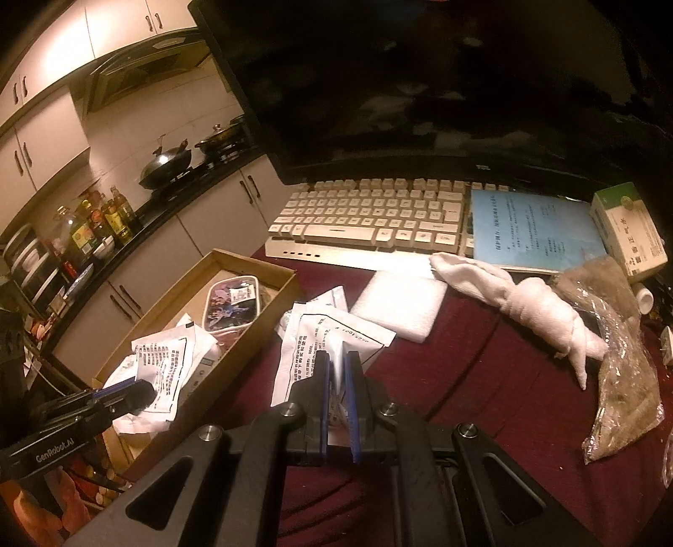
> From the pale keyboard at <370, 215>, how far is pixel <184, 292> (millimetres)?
309
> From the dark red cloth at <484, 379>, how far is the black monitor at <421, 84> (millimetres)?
322
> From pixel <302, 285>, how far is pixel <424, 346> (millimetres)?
170
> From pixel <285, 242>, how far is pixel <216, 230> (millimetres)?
831
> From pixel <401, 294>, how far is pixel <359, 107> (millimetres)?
258
